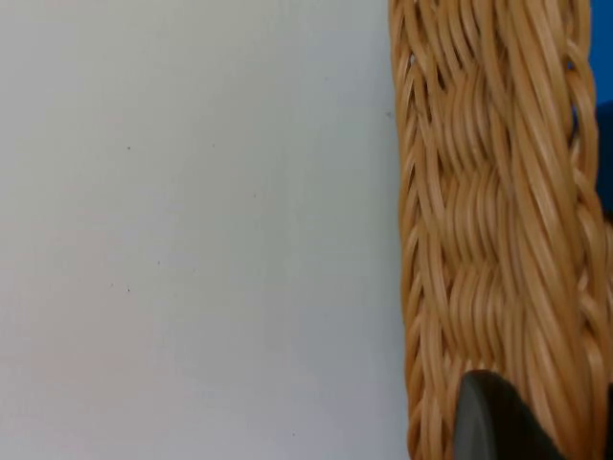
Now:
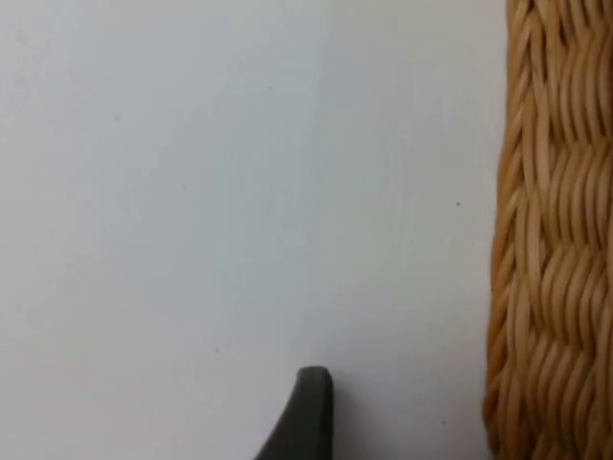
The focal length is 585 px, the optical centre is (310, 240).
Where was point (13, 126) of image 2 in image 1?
out of view
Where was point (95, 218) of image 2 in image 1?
out of view
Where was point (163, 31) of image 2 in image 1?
out of view
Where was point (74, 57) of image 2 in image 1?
out of view
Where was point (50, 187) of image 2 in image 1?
out of view
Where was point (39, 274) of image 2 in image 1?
out of view
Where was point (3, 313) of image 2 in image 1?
out of view
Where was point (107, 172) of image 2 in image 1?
out of view
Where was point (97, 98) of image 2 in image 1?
out of view
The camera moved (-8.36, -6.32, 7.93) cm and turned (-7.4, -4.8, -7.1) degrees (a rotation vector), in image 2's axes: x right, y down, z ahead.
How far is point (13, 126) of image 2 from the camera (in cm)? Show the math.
In image 1: out of view, so can't triangulate
Estimated depth ≈ 12.3 cm
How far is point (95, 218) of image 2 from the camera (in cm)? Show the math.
In image 1: out of view, so can't triangulate
Estimated depth ≈ 13.0 cm
